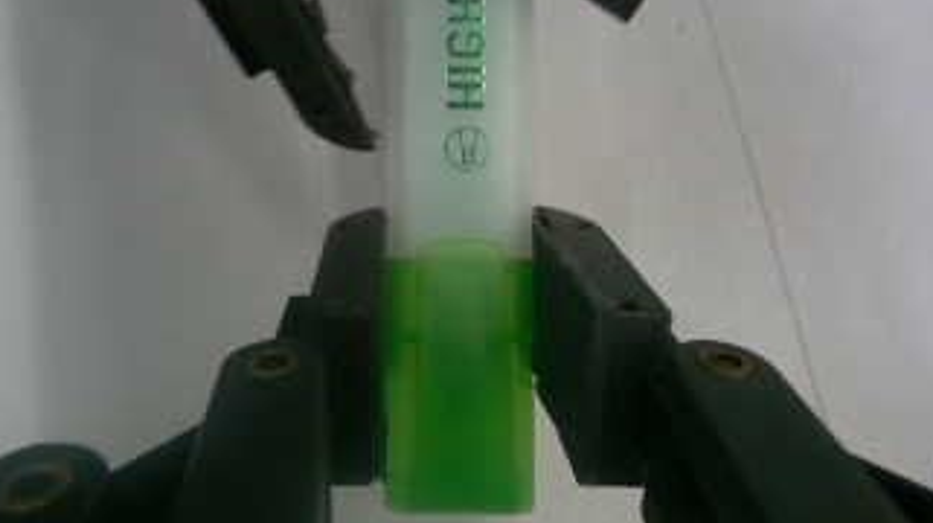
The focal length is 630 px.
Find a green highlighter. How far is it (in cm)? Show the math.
Pixel: (457, 300)
Edges: (387, 196), (529, 195)
Span in pixels = √((529 - 387)² + (196 - 195)²) = 142 px
Physical span ≈ 1.9 cm
Distance from the camera = focal length × physical span / span in pixels = 630 × 1.9 / 142 = 8.4 cm
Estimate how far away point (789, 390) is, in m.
0.065
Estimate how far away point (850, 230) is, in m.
0.153
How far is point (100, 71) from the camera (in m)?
0.164
